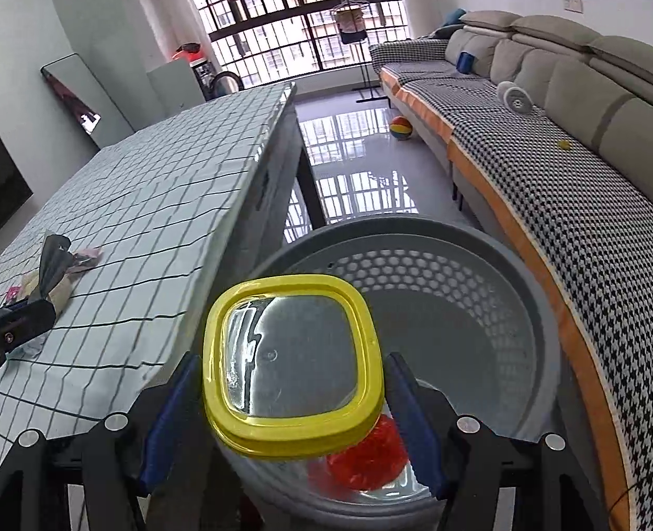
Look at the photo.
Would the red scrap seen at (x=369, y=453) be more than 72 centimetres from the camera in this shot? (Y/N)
N.
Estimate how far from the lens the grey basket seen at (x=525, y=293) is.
20.8 centimetres.
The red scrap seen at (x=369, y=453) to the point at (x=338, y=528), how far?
23.4 centimetres.
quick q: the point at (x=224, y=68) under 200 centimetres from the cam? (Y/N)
N.
